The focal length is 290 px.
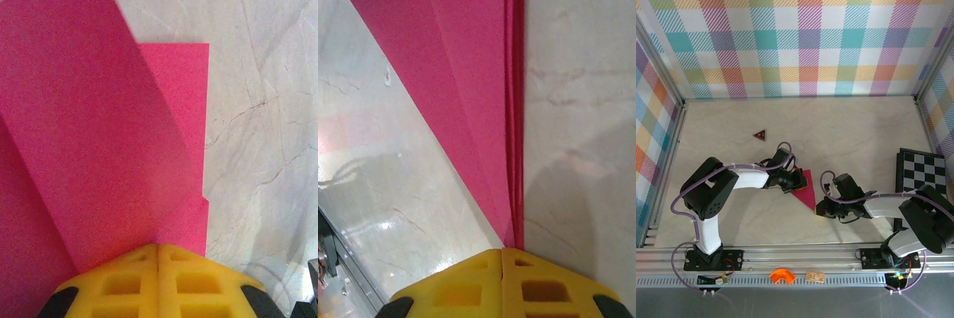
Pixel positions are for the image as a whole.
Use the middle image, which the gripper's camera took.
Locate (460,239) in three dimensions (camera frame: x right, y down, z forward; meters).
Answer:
(-0.006, 0.031, 0.114)

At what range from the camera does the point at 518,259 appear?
0.082 metres

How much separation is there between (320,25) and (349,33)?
0.045 m

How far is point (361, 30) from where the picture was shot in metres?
0.133

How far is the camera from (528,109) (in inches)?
2.80

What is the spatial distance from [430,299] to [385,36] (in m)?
0.097

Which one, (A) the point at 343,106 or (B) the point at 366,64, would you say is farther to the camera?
(A) the point at 343,106

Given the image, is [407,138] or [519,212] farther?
[407,138]

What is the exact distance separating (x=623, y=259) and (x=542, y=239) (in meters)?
0.023

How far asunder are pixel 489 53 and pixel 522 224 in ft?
0.157

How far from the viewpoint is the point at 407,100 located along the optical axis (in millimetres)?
118

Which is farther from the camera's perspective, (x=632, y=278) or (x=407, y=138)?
(x=407, y=138)

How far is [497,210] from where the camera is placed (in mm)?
87

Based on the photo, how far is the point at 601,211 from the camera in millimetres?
63

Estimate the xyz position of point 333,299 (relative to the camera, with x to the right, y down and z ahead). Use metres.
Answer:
(-0.225, 0.220, 0.467)

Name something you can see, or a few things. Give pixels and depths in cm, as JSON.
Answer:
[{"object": "paper", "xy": [464, 89], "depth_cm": 8.4}]

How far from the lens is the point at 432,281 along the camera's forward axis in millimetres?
71

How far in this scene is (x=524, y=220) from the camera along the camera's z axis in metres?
0.083
